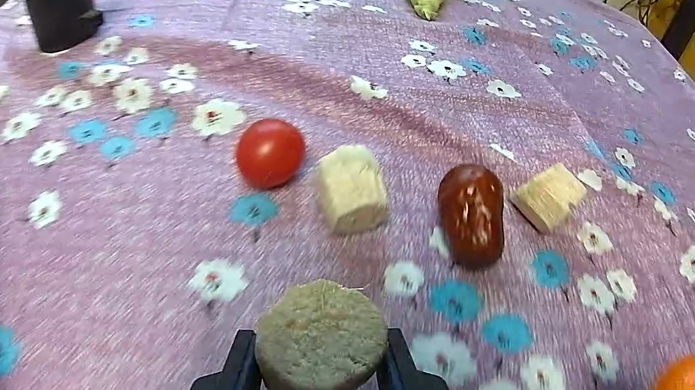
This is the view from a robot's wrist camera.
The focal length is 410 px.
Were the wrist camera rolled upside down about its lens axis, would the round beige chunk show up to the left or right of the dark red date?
right
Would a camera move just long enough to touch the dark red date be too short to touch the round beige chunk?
no
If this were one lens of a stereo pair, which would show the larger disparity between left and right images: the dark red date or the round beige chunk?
the round beige chunk
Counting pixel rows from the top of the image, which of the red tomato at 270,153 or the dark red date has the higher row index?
the dark red date
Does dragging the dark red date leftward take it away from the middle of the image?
no
